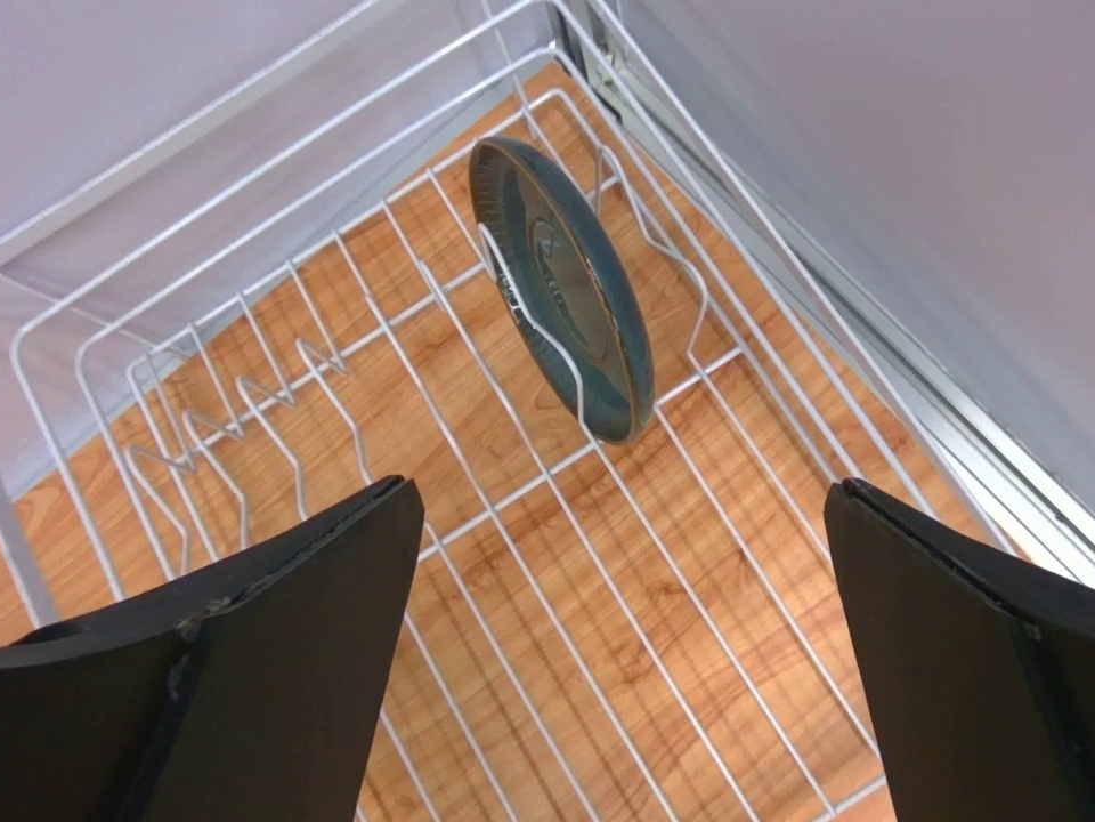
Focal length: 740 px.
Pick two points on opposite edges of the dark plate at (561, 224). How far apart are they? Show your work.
Physical span ≈ 12.7 cm
Edge pixels: (498, 136), (633, 438)
Apparent span = √((633 - 498)² + (438 - 136)²) = 331 px
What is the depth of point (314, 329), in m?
0.397
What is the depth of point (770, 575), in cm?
35.1
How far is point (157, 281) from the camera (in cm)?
36.0
